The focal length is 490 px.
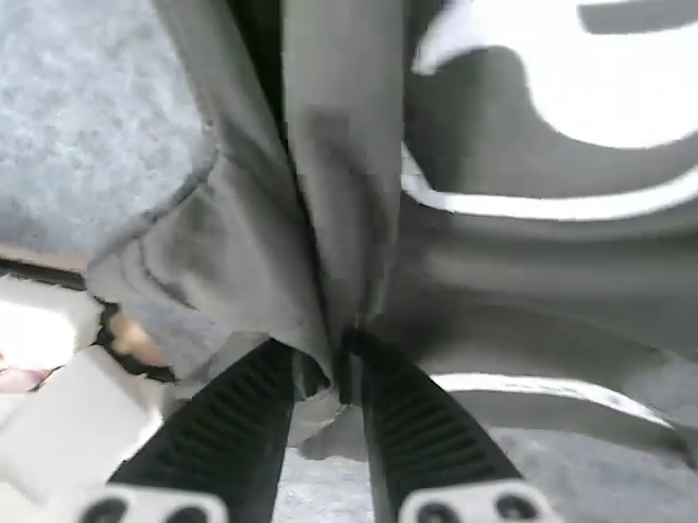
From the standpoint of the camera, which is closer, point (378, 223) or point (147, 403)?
point (378, 223)

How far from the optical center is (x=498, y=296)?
0.142m

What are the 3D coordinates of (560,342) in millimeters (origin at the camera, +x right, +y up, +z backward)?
(63, -25, -144)

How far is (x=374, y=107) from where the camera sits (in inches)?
4.56

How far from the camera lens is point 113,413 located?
0.715 ft

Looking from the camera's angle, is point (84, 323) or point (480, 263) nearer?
point (480, 263)

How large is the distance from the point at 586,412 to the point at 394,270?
0.249 feet

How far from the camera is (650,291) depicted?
127 millimetres

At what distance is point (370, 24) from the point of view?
0.346 feet

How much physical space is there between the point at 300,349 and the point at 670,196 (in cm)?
9.8

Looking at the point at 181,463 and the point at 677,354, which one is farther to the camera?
the point at 677,354

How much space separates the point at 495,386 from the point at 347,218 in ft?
0.247

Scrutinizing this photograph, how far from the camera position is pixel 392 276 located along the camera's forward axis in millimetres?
146

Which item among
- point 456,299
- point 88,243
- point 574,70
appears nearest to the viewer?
point 574,70

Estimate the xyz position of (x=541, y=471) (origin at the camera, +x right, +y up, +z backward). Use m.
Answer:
(0.077, -0.083, -0.192)

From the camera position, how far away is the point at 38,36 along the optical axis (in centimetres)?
14.8

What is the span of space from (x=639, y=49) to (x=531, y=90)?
23 millimetres

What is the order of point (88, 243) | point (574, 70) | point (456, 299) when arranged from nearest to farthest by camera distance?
point (574, 70) → point (456, 299) → point (88, 243)

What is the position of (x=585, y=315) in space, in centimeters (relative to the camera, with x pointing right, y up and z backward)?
(6.7, -1.6, -13.8)

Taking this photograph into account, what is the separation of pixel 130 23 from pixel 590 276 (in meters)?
0.142

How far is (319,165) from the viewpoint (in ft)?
0.399

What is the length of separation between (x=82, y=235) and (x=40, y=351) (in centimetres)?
6.8

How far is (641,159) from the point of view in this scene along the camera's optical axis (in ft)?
0.392
